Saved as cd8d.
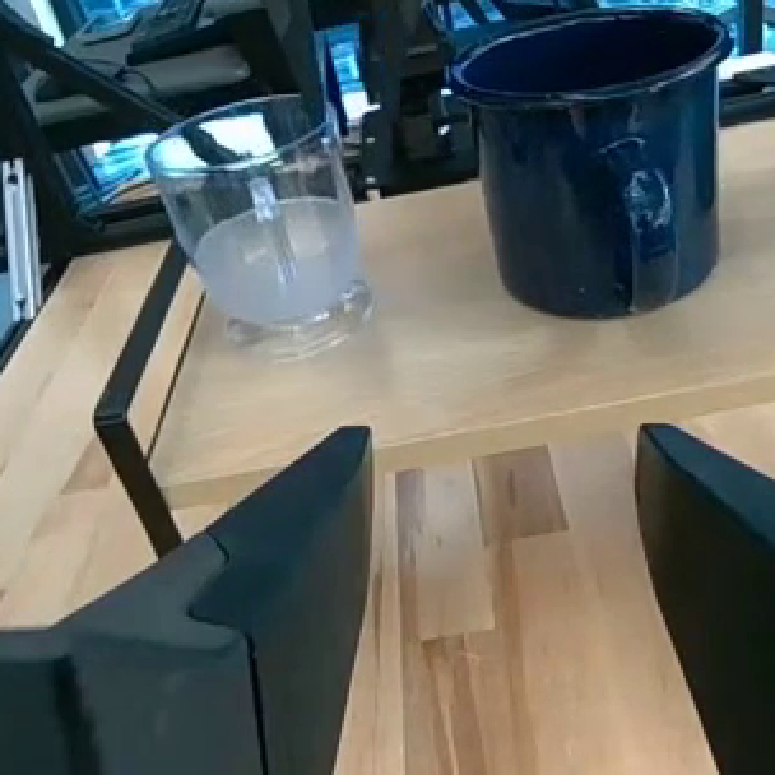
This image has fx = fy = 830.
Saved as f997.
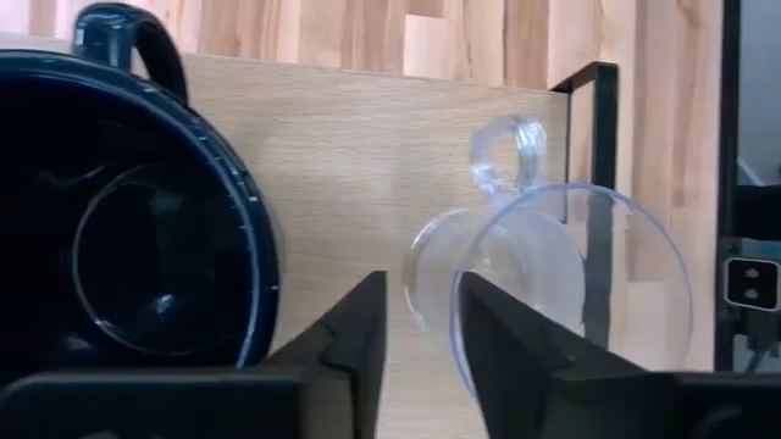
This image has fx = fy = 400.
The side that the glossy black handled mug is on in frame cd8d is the right.
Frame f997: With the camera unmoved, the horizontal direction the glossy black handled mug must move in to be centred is right.
